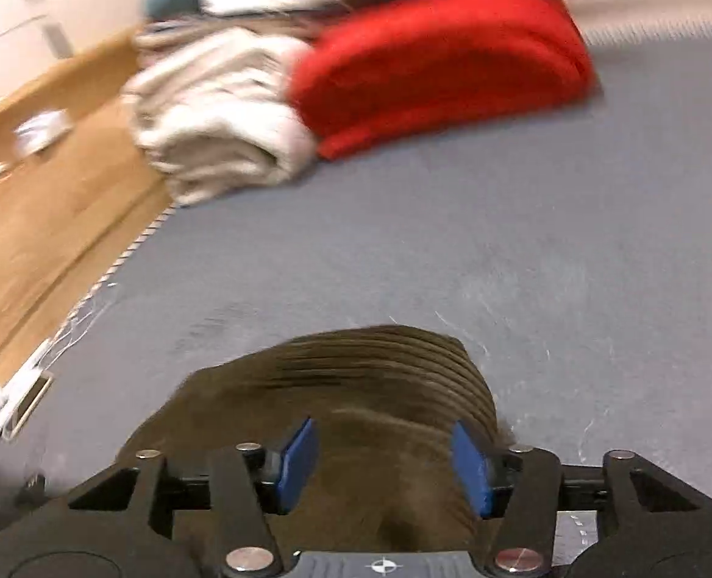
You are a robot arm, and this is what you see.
Pixel <208, 42> — depth?
Answer:
98.6 centimetres
Tell me the distance from the viewpoint to pixel <380, 265>.
Answer:
60.1 centimetres
how far apart pixel <380, 265> and pixel <512, 94>
Answer:
44.1 centimetres
How far apart are pixel <91, 194> and pixel <659, 385> in real space, point to point?
Answer:
139.5 centimetres
What is the Euclidean distance between pixel <208, 42> and pixel <505, 69>?
Answer:
73.3 centimetres
